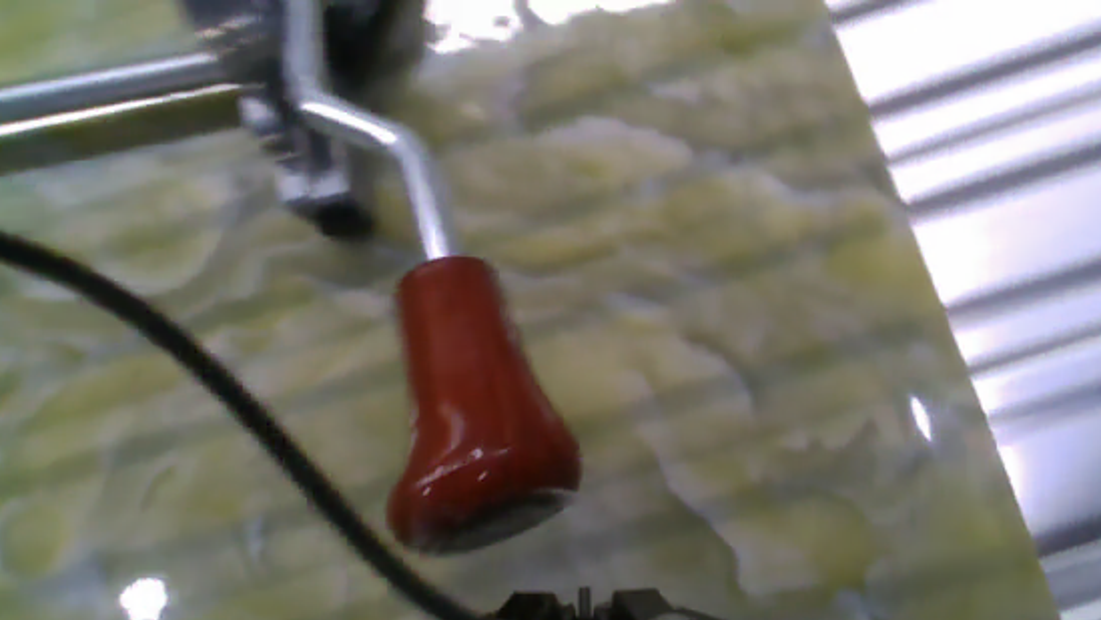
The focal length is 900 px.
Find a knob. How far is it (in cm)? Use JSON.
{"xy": [496, 462], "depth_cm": 20.3}
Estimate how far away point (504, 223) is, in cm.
33.9
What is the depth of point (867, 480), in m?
0.31
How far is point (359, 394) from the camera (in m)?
0.33
